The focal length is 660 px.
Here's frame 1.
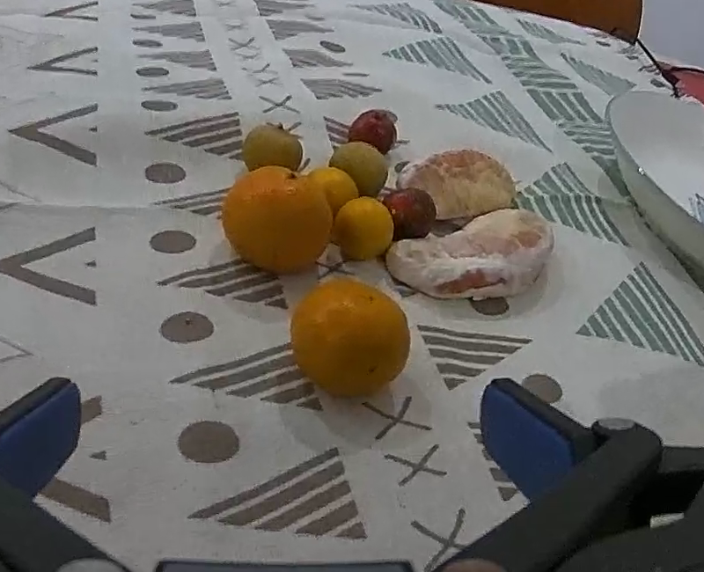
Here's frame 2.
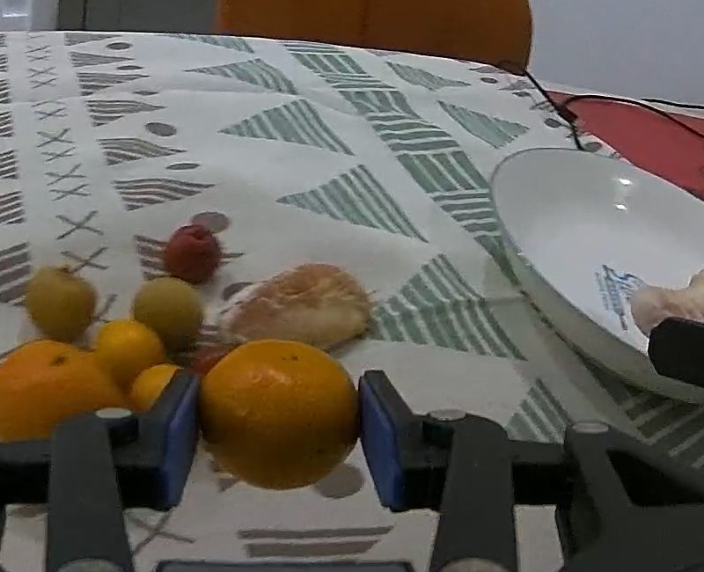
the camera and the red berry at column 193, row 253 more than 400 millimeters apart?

No

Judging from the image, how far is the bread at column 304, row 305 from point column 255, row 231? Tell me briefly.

Close to 63 millimeters.

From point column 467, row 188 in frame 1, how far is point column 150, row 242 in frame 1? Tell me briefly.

roughly 152 millimeters

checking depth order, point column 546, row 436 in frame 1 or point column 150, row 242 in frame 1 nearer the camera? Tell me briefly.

That's point column 546, row 436 in frame 1.

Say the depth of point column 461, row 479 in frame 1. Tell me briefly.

It's 204 millimeters away.

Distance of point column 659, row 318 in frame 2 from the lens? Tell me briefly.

Roughly 198 millimeters.

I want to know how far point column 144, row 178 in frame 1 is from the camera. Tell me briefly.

Looks like 280 millimeters.

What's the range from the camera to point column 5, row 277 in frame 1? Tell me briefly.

216 millimeters or so.

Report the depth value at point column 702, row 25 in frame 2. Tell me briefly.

Maybe 891 millimeters.

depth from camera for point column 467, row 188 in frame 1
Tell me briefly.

Maybe 312 millimeters.

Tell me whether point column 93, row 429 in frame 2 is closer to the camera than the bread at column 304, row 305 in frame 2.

Yes

